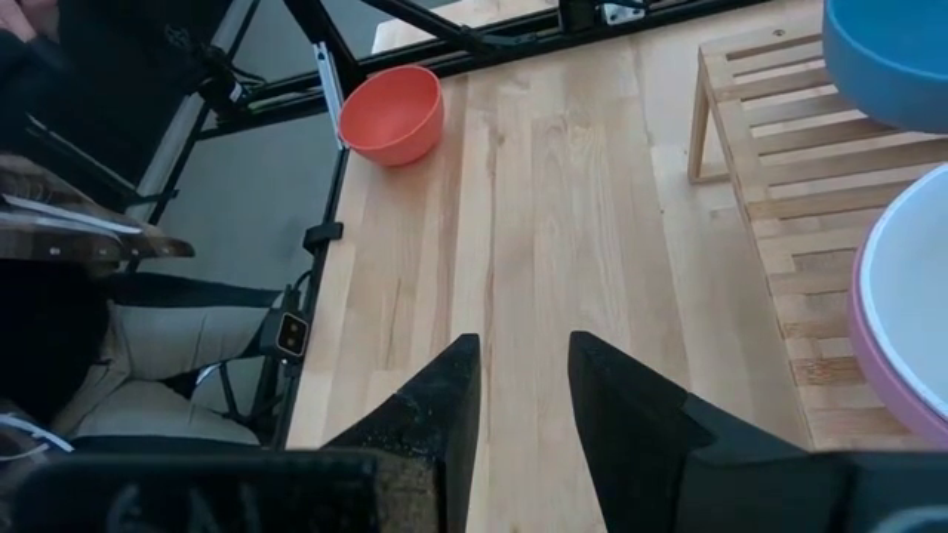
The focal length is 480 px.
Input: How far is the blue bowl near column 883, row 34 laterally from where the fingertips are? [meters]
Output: 0.262 meters right
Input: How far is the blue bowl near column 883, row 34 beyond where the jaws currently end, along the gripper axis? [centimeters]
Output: about 25.7 centimeters
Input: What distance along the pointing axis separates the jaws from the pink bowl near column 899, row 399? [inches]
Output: about 2.8 inches
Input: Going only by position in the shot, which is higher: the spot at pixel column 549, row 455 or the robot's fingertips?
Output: the robot's fingertips
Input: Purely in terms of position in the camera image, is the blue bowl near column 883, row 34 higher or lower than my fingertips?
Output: higher
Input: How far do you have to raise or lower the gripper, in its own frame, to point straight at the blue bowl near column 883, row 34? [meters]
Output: 0.091 meters up
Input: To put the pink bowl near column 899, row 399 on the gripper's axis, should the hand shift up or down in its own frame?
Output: down
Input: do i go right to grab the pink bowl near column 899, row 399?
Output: yep
